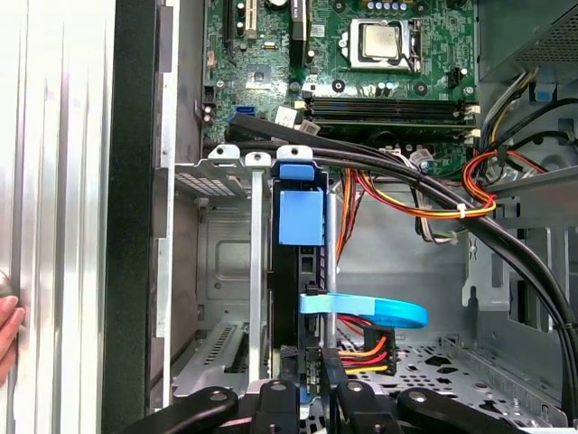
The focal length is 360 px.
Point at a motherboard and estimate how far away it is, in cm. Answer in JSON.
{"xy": [376, 74], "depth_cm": 32.3}
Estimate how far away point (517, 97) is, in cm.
30.7
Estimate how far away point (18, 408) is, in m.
0.320
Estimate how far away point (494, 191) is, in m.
0.287
